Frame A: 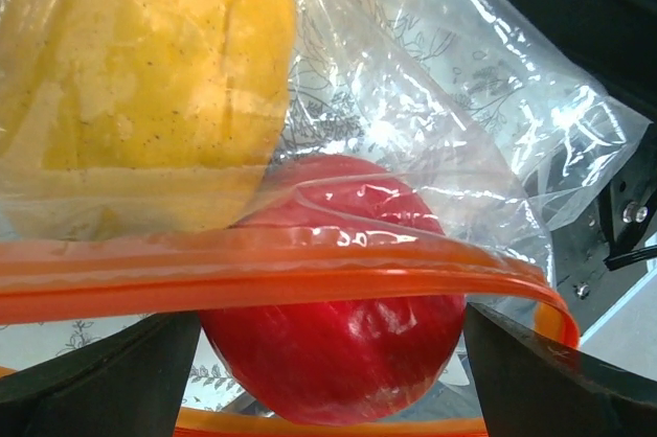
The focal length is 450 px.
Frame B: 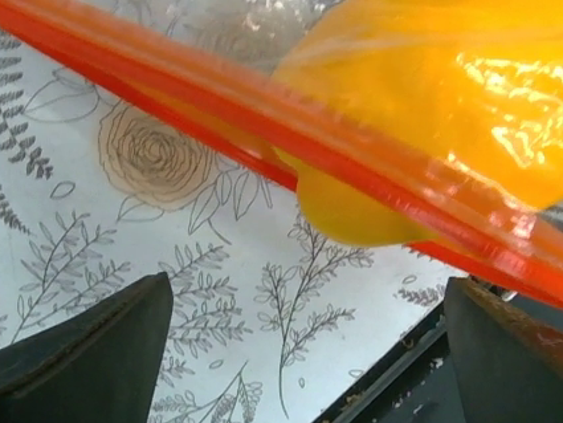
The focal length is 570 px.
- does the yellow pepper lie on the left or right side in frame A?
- left
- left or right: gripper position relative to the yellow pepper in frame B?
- left
